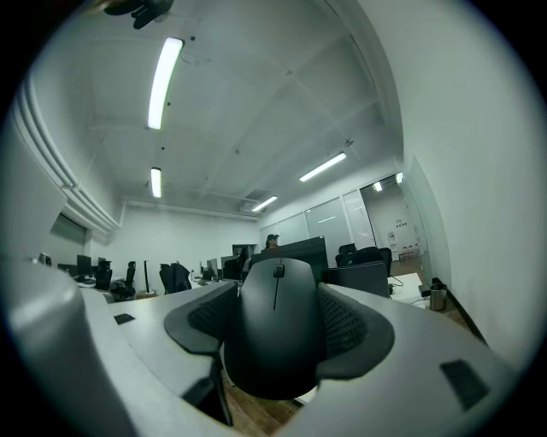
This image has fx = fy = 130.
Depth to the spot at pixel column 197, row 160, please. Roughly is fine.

336 cm

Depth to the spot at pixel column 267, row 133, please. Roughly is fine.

299 cm

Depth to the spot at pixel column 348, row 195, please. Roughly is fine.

353 cm

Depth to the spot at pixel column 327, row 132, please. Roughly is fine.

304 cm

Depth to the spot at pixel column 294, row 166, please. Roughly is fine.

441 cm

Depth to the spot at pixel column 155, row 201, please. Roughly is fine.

389 cm

